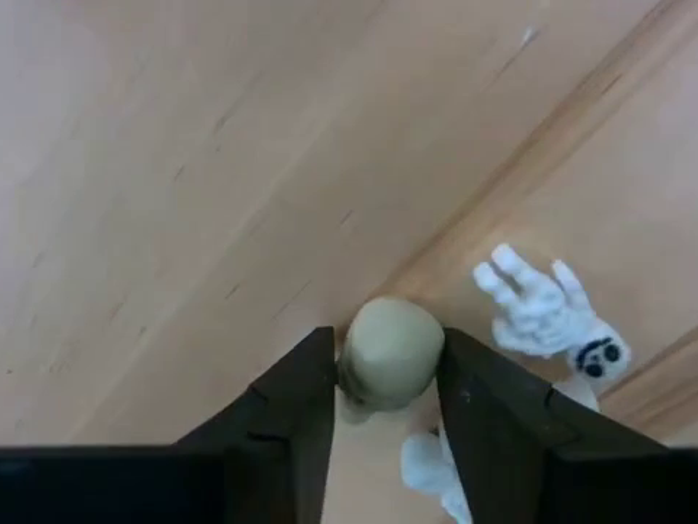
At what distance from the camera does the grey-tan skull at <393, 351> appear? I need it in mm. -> 94 millimetres
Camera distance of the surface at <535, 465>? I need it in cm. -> 6.1 centimetres
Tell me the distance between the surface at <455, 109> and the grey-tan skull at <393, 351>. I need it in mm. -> 48 millimetres
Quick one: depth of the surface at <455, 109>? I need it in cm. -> 9.0 centimetres
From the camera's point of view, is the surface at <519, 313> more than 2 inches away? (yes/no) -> Yes
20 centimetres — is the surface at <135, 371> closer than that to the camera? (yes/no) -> Yes
